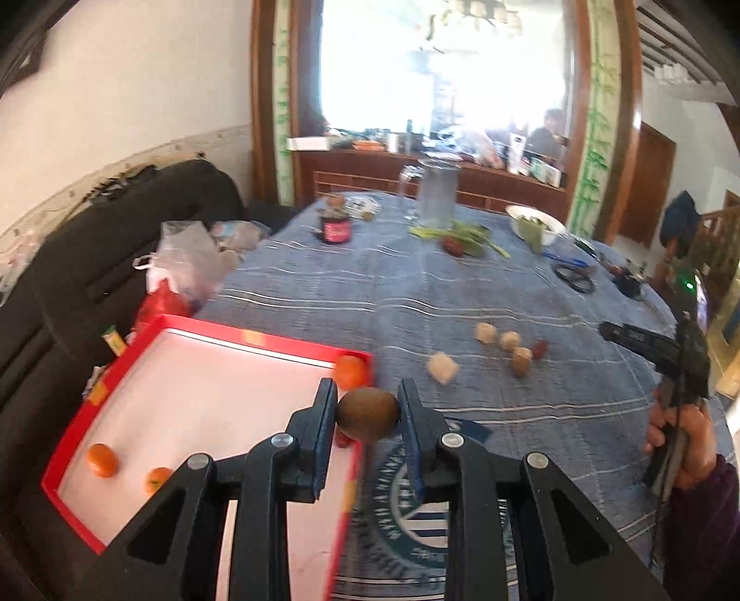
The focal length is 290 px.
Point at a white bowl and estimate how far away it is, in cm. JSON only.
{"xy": [514, 211], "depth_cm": 58.9}
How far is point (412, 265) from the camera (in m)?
0.446
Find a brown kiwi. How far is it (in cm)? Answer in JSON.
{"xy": [368, 414], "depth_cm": 10.5}
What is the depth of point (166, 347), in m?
0.271
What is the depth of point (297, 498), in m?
0.065
